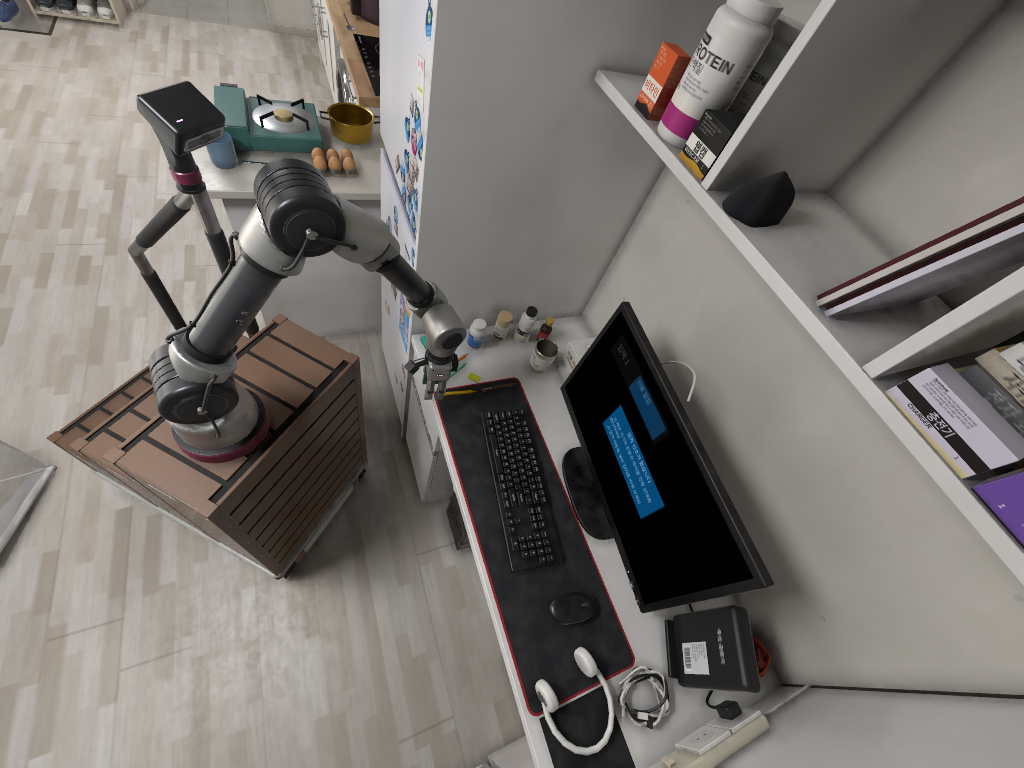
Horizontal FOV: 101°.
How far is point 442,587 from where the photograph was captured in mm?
1665

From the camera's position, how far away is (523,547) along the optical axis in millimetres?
1031

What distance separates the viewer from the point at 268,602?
4.923 ft

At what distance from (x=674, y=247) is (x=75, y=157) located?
3.328 metres

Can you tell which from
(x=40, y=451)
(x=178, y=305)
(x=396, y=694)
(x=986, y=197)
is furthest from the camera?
(x=178, y=305)

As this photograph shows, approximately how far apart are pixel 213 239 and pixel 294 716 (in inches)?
57.51

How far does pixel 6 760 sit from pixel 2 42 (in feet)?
13.697

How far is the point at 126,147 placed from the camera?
2538mm

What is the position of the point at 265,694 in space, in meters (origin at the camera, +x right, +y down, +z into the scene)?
(-0.804, 1.012, 1.367)

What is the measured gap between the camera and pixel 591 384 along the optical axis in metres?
1.132

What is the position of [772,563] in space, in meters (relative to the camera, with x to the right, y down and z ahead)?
(0.624, 0.430, 1.005)

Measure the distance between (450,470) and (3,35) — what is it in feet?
14.686

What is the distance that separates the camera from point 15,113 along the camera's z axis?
246.6cm

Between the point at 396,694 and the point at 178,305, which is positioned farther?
the point at 178,305

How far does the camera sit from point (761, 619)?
3.474 ft

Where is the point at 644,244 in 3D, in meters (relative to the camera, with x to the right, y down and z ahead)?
(0.386, -0.407, 1.222)

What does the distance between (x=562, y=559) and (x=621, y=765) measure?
407 mm

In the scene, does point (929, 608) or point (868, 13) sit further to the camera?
point (929, 608)

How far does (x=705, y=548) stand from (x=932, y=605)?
0.377m

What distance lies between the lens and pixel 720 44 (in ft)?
1.991

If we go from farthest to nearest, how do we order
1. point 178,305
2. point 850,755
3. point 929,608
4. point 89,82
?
1. point 89,82
2. point 178,305
3. point 929,608
4. point 850,755

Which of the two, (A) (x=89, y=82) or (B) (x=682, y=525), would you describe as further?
(A) (x=89, y=82)

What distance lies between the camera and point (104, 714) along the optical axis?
4.119 ft
